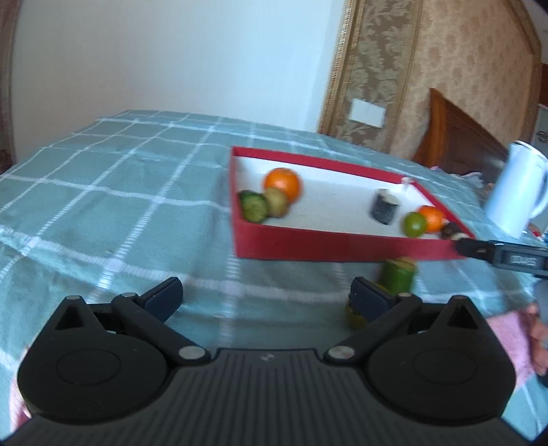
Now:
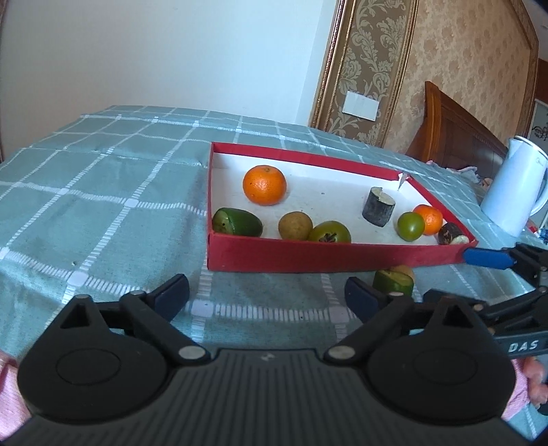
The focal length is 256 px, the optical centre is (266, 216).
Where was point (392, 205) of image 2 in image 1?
[397, 205]
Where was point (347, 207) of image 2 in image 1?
[356, 206]
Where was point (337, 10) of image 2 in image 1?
[344, 19]
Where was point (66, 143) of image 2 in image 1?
[88, 144]
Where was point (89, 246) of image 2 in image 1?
[122, 236]
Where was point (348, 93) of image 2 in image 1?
[355, 100]
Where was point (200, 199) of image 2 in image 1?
[222, 197]
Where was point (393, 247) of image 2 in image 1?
[398, 239]
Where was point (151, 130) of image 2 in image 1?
[169, 134]
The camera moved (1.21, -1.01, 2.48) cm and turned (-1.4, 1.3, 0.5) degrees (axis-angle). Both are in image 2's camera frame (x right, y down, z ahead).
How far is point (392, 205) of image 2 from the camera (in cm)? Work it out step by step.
Match in image 1: (397, 205)
Lens distortion: too large to triangulate
Depth by eye ≈ 26.9 cm
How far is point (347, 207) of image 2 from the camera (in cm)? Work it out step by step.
Match in image 1: (356, 206)
Lens distortion: small
Without the rotation = (356, 206) rotated by (1.4, -1.3, -0.5) degrees = (350, 199)
Parallax in y = 199 - 207 = -8 px, too small to triangulate
Depth by eye ≈ 30.1 cm
